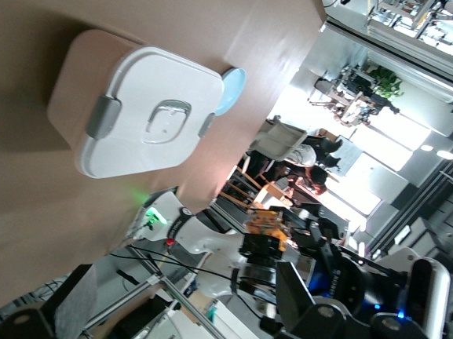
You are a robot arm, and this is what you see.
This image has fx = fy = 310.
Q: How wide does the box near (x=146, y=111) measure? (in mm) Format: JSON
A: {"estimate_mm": 230}
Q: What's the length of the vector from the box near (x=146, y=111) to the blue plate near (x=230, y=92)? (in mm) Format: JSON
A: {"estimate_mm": 615}
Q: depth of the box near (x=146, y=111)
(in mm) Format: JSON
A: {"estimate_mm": 504}
